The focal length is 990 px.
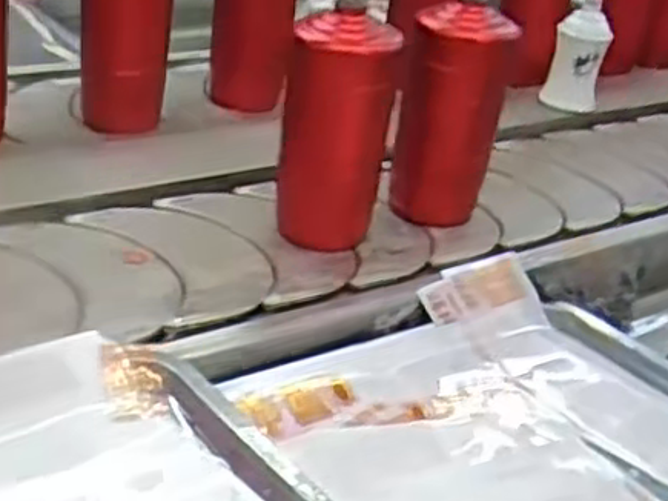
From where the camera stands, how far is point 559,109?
107.5cm

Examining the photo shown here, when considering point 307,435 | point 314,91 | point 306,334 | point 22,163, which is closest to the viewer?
point 307,435

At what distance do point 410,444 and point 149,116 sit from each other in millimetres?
457

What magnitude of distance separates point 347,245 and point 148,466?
318 mm

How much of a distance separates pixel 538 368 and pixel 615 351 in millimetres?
56

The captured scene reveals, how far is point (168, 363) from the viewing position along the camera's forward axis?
1.779 feet

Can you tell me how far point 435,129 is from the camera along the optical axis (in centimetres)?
79.5

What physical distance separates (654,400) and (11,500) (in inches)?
16.27

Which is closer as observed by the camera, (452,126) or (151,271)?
(151,271)

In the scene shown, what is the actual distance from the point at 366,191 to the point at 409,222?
81mm

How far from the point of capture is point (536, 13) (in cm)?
108.2

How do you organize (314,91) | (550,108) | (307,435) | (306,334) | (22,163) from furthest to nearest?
1. (550,108)
2. (22,163)
3. (314,91)
4. (306,334)
5. (307,435)

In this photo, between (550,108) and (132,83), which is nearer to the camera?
(132,83)

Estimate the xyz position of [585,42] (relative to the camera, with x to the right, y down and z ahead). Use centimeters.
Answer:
(26.1, -21.6, 104.5)

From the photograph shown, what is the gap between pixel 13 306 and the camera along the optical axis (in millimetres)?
644

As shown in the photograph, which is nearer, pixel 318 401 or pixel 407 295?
pixel 318 401

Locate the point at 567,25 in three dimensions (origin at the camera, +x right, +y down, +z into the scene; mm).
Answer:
(245, -237, 1057)

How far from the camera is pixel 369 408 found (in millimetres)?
627

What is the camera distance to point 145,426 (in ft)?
1.664

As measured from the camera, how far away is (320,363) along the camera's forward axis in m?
0.657

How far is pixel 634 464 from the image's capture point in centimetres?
60.9

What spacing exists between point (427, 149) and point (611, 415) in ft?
0.872

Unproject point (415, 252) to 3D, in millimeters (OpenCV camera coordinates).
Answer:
(64, 2, 785)
